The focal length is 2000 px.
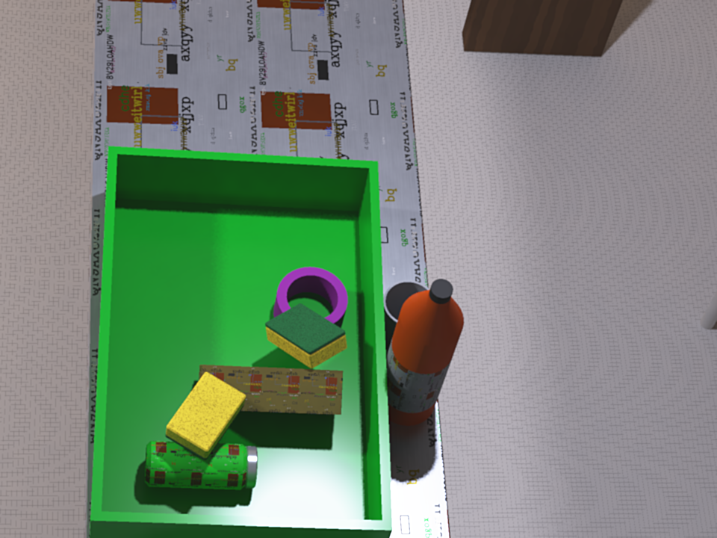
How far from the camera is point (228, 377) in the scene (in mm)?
2786

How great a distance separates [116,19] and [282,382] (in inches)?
29.53

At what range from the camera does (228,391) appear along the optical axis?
2.744 m

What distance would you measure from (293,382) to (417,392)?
0.572ft

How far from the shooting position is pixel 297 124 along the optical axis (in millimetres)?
3144

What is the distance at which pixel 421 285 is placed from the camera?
288.2 cm

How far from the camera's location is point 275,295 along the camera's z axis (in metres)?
2.968

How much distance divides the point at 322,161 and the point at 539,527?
1.031m

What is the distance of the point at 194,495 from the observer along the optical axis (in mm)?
2778

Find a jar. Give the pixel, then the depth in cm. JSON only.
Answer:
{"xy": [199, 471], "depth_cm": 273.8}

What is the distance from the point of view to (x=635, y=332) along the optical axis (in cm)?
393.2

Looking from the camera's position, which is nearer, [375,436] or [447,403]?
[375,436]

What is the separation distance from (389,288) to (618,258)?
1.247m

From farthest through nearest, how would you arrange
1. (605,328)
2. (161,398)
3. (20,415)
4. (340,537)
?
(605,328)
(20,415)
(161,398)
(340,537)

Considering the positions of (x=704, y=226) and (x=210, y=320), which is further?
(x=704, y=226)

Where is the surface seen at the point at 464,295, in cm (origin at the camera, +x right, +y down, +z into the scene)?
(20.8, 5.2, 392.3)

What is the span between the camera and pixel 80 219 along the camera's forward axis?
3.895 meters

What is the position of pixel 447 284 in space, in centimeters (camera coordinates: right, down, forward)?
(11.9, 2.0, 265.3)
